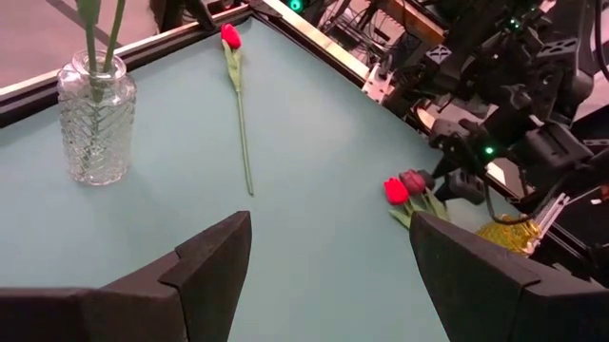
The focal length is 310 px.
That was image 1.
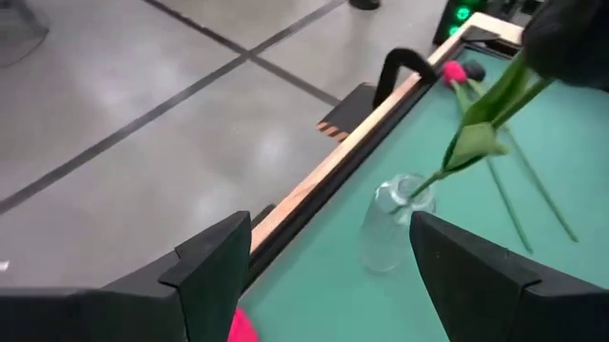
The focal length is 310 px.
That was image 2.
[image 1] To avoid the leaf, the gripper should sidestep left.
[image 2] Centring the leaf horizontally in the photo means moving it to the left.
